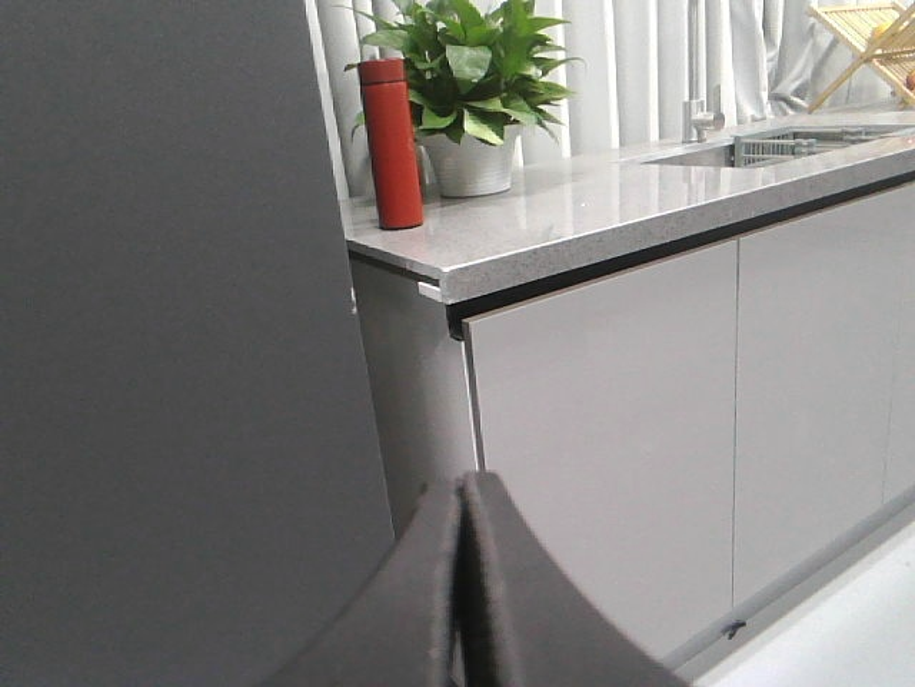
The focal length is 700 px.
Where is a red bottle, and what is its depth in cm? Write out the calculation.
Pixel: (392, 145)
Edges: (379, 59), (403, 228)
Size in pixels = √((403 - 379)² + (228 - 59)²) = 171 px
Real size ≈ 23.2 cm
Distance from the camera = focal length · real size / size in pixels = 700 · 23.2 / 171 = 95.0 cm
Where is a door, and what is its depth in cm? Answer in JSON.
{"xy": [156, 358], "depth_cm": 56.3}
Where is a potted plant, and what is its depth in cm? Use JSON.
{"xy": [465, 86], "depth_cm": 109.3}
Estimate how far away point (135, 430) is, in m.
0.565
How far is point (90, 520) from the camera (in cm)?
55.7
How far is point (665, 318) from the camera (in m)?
1.016
